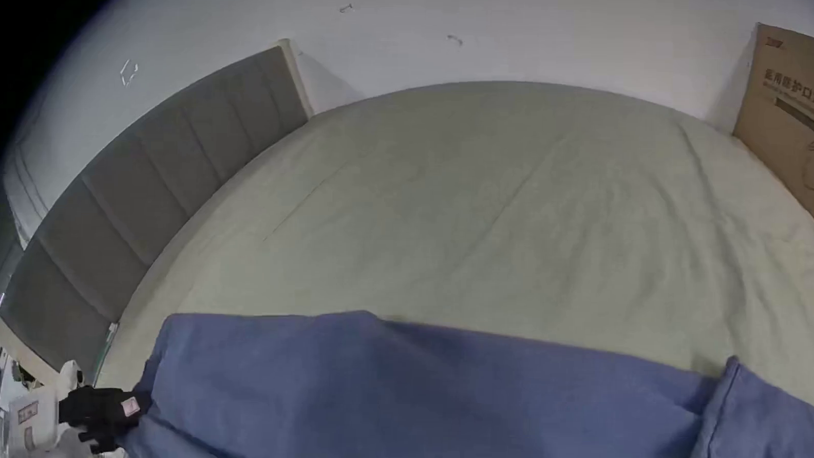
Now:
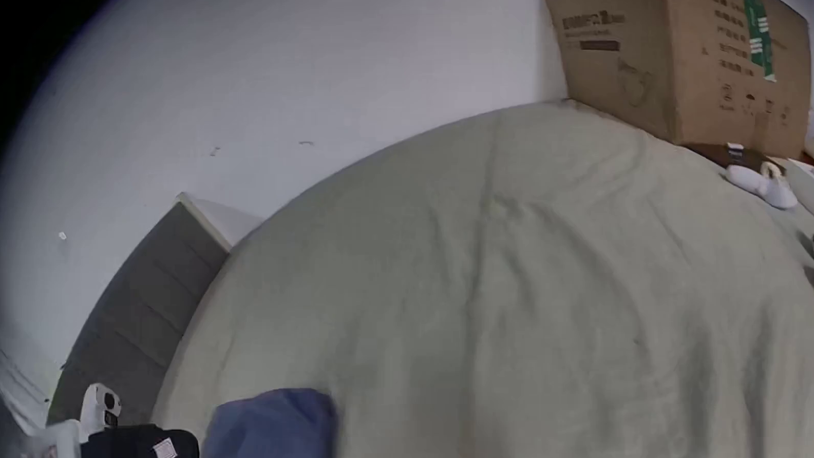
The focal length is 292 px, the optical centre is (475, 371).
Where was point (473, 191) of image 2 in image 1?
[690, 180]
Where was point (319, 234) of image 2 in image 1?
[467, 126]
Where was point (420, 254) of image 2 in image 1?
[655, 218]
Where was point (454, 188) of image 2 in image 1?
[665, 163]
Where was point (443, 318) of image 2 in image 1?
[711, 324]
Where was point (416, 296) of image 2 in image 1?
[667, 270]
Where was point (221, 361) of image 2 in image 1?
[274, 223]
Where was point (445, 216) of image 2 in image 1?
[670, 190]
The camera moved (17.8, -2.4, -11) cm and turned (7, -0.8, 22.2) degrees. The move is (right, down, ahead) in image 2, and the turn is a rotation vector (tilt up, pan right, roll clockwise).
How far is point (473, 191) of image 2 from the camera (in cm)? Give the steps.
Same point in image 1: (690, 180)
Lens distortion: too large to triangulate
Depth by eye ≈ 39.5 cm
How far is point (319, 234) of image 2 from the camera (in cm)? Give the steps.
Same point in image 1: (467, 126)
Lens distortion: too large to triangulate
Depth by eye ≈ 50.3 cm
